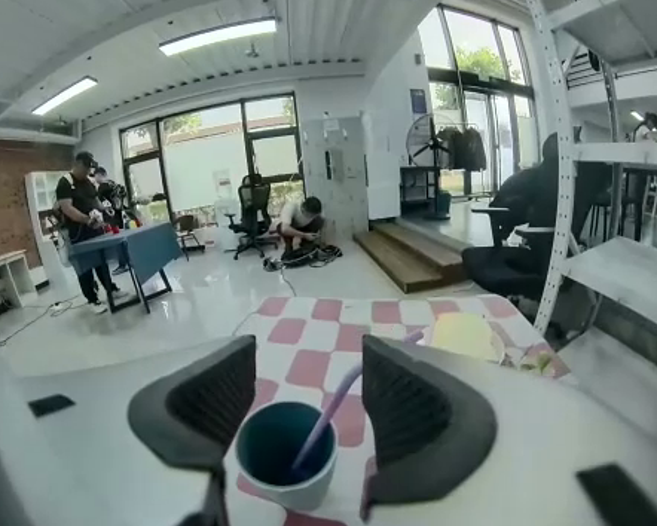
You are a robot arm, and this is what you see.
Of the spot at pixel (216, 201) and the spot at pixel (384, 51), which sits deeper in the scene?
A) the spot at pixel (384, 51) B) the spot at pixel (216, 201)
B) the spot at pixel (216, 201)

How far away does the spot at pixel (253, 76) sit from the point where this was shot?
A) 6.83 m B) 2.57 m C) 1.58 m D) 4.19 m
B) 2.57 m

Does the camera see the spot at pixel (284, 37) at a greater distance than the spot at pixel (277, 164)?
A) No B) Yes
A) No

